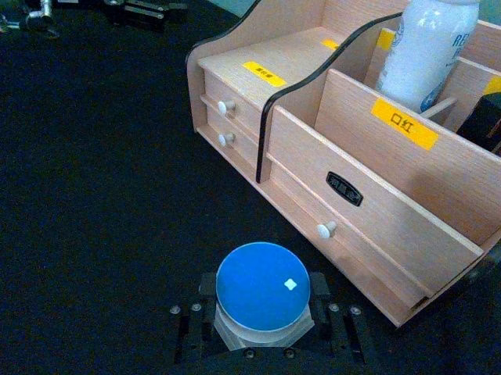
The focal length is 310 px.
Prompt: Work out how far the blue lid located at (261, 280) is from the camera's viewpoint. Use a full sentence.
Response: Along the camera's viewing axis, the blue lid located at (261, 280) is 0.153 metres out.

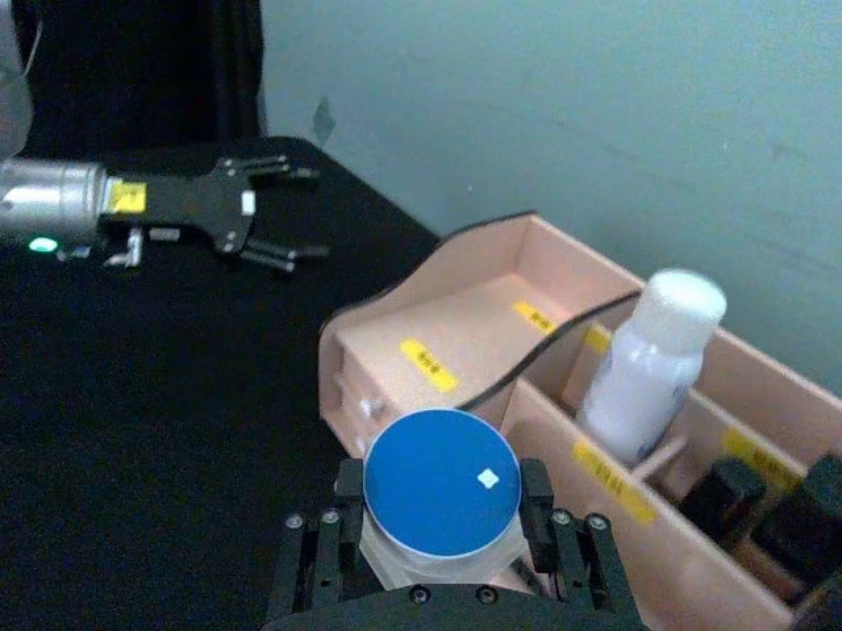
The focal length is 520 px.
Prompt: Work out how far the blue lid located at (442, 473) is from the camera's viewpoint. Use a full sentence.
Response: Along the camera's viewing axis, the blue lid located at (442, 473) is 0.155 metres out.

